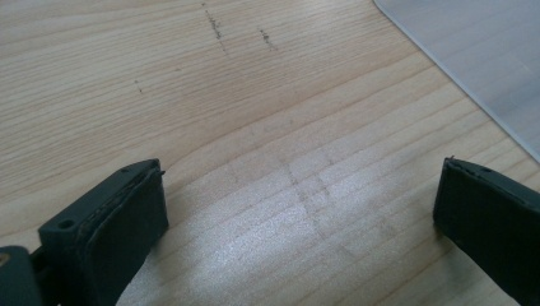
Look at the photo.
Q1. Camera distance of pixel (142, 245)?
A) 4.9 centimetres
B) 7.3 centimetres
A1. B) 7.3 centimetres

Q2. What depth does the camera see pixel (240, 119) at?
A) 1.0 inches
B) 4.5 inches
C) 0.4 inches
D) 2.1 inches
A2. B) 4.5 inches

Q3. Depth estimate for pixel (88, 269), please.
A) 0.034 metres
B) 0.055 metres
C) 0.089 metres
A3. B) 0.055 metres

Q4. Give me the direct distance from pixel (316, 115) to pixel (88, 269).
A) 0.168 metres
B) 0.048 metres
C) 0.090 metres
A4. C) 0.090 metres

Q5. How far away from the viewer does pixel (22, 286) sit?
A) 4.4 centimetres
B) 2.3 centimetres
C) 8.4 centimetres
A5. A) 4.4 centimetres

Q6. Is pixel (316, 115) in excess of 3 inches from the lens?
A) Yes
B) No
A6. A) Yes

